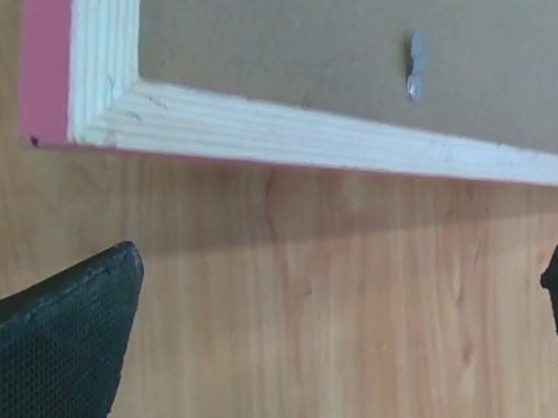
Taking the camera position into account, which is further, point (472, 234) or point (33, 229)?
point (472, 234)

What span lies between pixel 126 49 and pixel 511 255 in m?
0.273

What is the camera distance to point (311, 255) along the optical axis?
0.275m

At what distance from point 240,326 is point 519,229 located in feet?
0.608

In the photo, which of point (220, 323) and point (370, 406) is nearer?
point (220, 323)

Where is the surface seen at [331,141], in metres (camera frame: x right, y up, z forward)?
(0.016, 0.020, 0.200)

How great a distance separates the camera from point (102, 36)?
14.3 centimetres

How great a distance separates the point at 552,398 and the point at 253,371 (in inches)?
8.79

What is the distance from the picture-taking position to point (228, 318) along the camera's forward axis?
0.253 m

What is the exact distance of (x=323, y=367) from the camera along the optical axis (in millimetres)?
282

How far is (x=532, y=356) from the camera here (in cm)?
37.7

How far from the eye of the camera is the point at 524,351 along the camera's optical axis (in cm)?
37.2

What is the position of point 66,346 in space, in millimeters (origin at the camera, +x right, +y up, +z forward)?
(-36, -23, 122)

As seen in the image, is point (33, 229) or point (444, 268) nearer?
point (33, 229)

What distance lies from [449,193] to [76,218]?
0.595 ft

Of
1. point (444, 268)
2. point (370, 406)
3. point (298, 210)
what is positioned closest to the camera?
point (298, 210)

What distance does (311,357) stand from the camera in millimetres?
278

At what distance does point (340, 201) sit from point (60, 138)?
159mm

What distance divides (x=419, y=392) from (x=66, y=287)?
233 millimetres

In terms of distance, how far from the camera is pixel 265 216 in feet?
0.855

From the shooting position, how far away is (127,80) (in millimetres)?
149

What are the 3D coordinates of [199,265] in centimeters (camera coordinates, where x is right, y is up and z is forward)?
(-2.7, -2.0, 24.6)

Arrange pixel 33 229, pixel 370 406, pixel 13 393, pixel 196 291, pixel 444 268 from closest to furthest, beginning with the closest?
1. pixel 13 393
2. pixel 33 229
3. pixel 196 291
4. pixel 370 406
5. pixel 444 268
